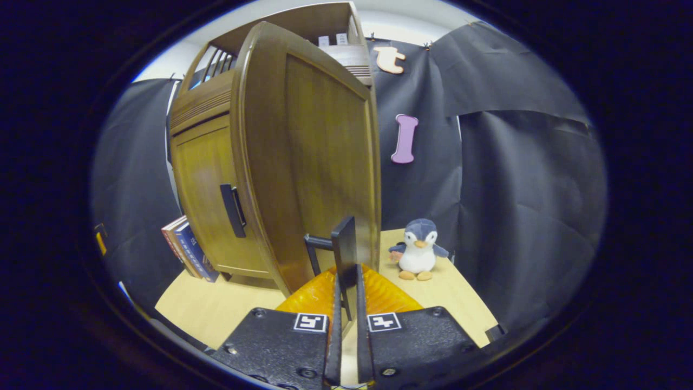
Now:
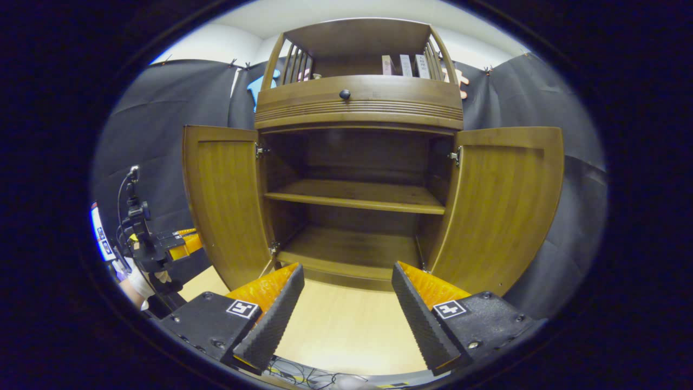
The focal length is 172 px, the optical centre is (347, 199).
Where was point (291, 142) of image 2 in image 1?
hidden
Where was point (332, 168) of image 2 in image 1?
hidden
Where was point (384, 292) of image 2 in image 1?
hidden
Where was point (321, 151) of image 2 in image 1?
hidden
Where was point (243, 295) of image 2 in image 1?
on the gripper
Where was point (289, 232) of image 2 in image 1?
hidden
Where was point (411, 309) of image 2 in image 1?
on the gripper
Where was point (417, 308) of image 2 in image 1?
on the gripper
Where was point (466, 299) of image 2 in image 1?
on the gripper
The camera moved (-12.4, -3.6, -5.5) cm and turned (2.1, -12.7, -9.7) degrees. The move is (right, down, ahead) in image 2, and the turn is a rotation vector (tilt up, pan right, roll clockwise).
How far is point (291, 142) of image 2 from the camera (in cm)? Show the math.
Same point in image 1: hidden, so can't triangulate
Depth by eye ~ 63.2 cm
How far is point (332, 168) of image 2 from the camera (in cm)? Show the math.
Same point in image 1: hidden, so can't triangulate
Depth by eye ~ 77.8 cm
